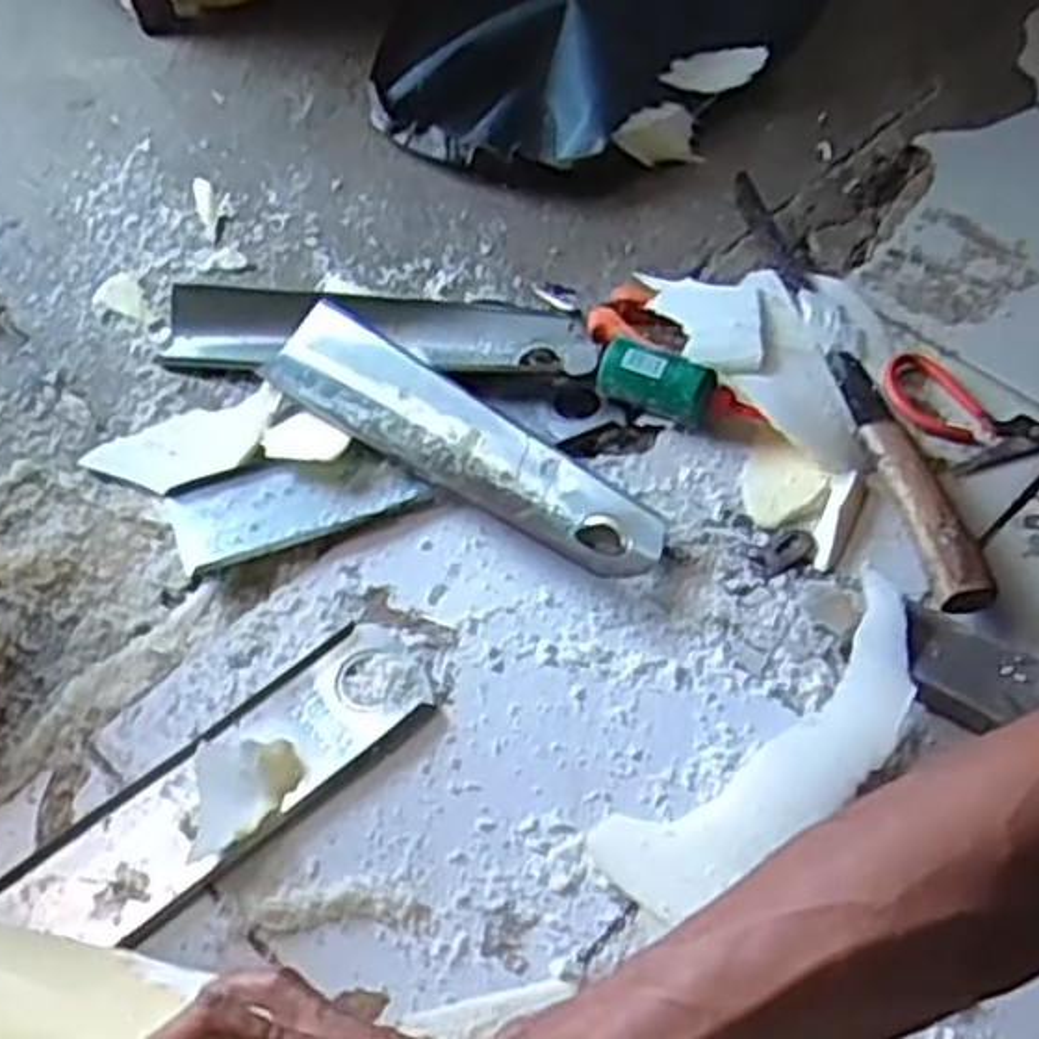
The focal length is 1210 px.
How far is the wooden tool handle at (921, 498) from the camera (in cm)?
77.6
